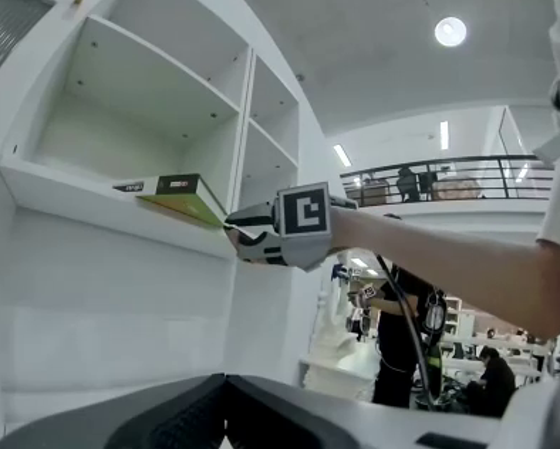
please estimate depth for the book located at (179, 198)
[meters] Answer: 0.290 meters
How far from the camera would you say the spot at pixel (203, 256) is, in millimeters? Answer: 675 millimeters
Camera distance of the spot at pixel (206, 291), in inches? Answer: 26.2 inches
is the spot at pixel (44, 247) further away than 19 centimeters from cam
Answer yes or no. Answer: yes
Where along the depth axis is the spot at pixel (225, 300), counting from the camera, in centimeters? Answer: 73.1 centimeters
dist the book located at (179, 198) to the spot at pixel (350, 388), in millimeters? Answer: 1381 millimeters
